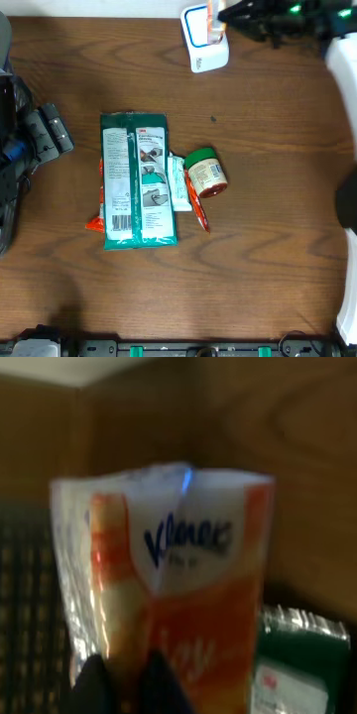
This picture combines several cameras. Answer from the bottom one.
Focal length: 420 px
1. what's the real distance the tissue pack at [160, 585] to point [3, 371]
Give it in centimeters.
84.2
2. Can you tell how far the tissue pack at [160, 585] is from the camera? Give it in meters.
0.091
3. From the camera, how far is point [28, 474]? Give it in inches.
34.1
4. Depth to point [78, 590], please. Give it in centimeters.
9.6
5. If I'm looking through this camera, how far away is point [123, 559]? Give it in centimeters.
8.6
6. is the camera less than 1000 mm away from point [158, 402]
yep
